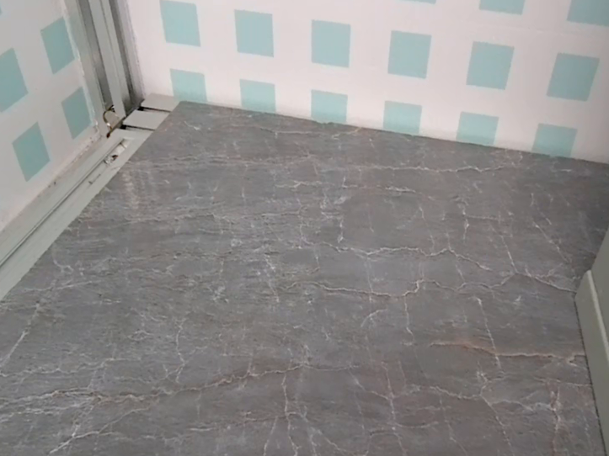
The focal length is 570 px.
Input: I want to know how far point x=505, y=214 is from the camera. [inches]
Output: ~13.5 inches.
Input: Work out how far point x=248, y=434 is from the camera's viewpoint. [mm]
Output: ~228 millimetres.
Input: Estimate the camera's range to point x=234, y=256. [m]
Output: ~0.316 metres.
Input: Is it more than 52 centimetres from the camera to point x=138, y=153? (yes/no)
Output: No.
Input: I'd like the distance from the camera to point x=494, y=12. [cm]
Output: ~39.7 centimetres.
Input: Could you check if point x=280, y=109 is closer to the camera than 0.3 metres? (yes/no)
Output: No.
